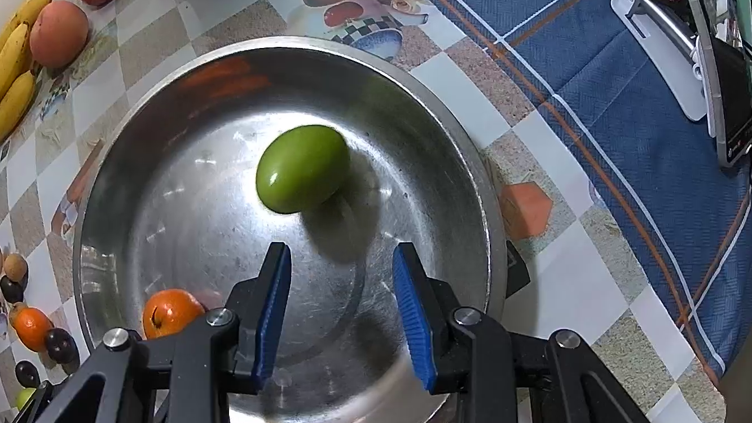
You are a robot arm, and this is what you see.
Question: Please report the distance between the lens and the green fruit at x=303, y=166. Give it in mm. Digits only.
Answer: 154

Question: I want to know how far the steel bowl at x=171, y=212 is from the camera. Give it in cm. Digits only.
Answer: 19.6

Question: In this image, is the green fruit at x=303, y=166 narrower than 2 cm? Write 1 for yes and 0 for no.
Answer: 0

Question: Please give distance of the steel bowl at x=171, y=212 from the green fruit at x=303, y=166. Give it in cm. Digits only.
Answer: 10.2

